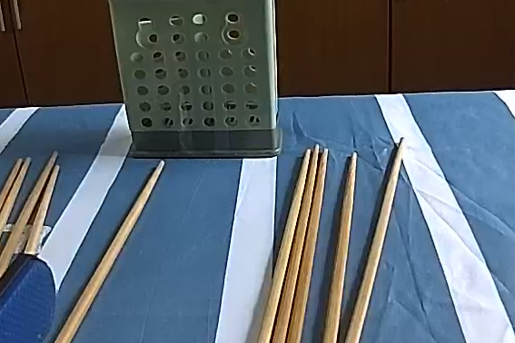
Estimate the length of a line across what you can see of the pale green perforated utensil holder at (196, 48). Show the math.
Physical size: about 12.8 cm
Edge pixels: (119, 68), (276, 63)
Apparent size = sqrt((276 - 119)^2 + (68 - 63)^2) = 157 px
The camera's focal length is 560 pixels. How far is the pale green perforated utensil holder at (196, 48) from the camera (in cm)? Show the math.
Depth = focal length * physical size / apparent size = 560 * 12.8 / 157 = 45.7 cm
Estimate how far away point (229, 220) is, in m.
0.381
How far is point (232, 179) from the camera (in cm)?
43.4
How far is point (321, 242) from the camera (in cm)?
35.3
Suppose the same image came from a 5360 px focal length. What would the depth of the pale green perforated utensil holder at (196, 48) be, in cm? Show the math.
Depth = focal length * physical size / apparent size = 5360 * 12.8 / 157 = 437.0 cm
